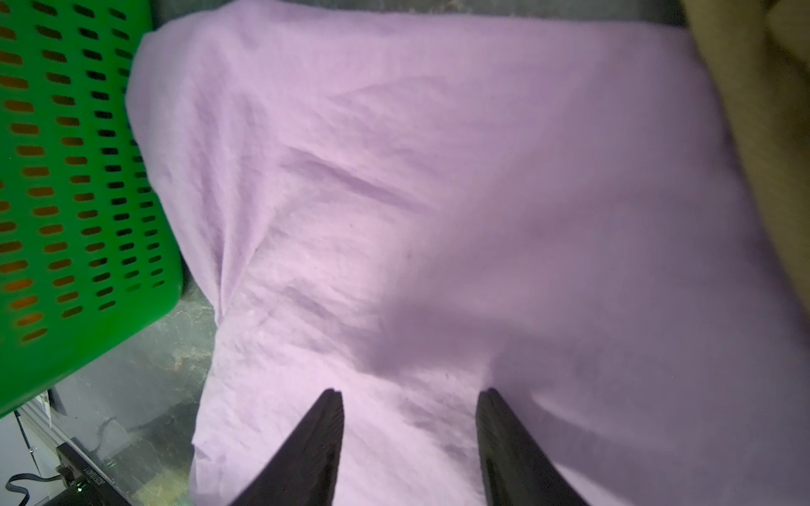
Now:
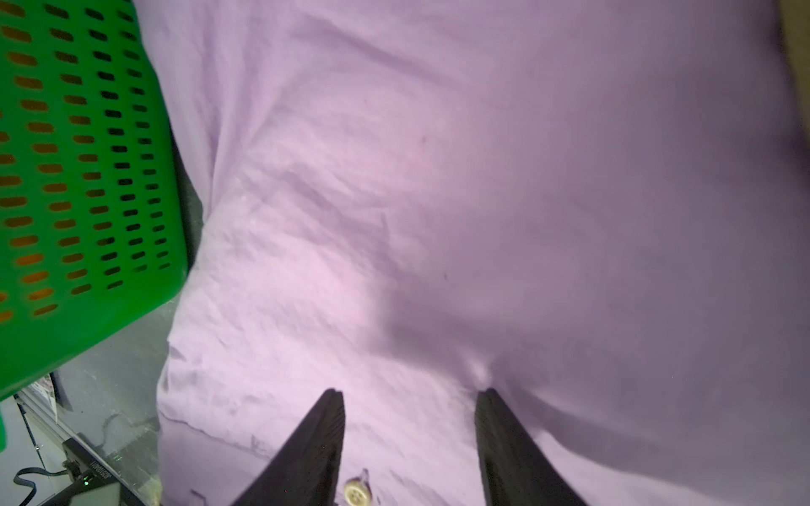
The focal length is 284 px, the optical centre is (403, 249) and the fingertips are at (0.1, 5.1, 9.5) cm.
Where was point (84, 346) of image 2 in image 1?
[80, 362]
